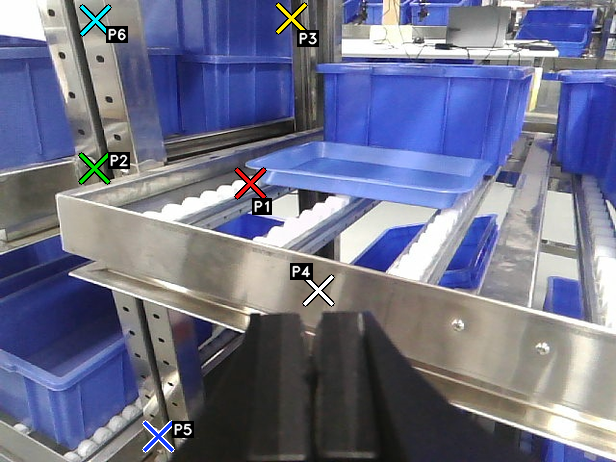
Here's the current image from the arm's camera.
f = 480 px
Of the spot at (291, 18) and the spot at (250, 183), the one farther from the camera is the spot at (291, 18).
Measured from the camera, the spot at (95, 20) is 22.8 inches away.
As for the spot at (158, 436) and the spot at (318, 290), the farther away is the spot at (158, 436).
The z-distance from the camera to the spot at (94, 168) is 26.1 inches.
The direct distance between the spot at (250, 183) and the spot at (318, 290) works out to 13.6 inches.
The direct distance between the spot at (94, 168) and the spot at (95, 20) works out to 7.6 inches.
